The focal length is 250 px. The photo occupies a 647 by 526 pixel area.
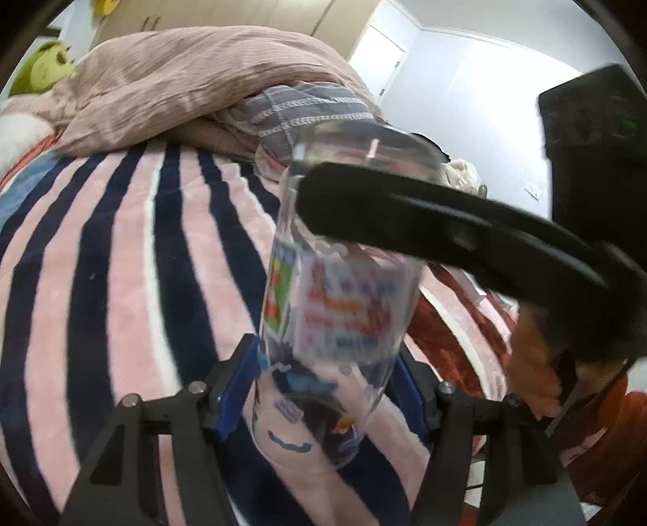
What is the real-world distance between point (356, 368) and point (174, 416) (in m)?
0.065

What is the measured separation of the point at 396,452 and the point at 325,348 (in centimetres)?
12.4

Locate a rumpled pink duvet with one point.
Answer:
[182,81]

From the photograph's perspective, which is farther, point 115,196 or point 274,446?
point 115,196

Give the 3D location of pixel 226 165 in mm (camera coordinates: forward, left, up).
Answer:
(381, 168, 189)

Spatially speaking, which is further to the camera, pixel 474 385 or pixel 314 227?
pixel 474 385

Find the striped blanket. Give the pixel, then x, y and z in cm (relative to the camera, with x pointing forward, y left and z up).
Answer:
[121,283], at (13.5, 14.4, -0.7)

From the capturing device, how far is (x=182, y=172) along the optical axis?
1.002 ft

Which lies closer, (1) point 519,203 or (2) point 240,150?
(2) point 240,150

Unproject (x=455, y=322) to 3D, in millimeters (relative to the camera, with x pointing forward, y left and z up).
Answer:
(277, -168, -62)

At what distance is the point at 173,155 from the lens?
0.355m

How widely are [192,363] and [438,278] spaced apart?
0.344 metres

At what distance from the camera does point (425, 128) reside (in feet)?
7.290

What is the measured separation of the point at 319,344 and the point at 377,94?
139.14 inches

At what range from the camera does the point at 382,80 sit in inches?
95.63

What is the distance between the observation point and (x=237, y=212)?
272 millimetres

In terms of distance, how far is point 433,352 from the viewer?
221mm

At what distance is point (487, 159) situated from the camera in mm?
1724

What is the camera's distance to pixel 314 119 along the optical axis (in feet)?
1.227
